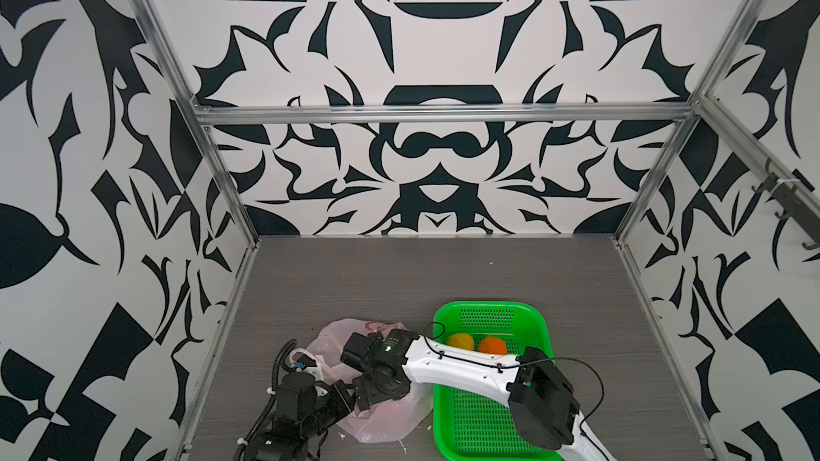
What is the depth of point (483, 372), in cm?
56.0
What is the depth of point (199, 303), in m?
1.011
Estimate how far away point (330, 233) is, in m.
1.278
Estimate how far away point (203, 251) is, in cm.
102.9
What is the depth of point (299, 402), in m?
0.649
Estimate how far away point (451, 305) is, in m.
0.950
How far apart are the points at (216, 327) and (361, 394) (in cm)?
54.6
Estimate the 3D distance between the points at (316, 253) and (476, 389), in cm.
83.4
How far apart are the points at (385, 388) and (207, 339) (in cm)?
58.8
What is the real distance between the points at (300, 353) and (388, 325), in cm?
24.0
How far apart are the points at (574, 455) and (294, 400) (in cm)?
44.6
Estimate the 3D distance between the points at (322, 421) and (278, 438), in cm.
10.2
